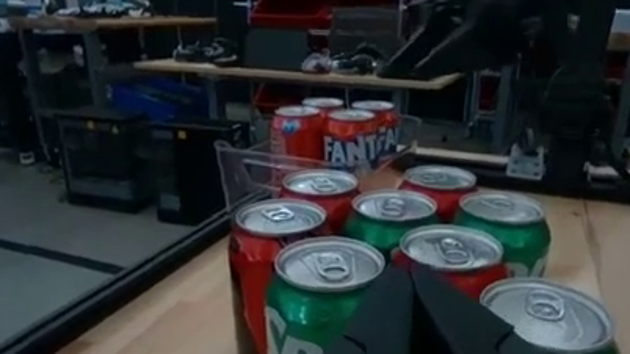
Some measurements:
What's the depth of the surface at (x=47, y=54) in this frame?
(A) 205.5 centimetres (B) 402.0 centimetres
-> B
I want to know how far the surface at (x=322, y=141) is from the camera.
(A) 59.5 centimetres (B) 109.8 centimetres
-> A
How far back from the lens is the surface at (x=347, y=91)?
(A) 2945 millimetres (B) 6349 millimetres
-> A
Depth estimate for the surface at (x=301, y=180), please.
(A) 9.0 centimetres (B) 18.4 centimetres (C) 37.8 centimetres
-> C
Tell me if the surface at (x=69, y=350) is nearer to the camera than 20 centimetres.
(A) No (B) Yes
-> A
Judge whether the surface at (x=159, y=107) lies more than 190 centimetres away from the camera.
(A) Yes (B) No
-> A
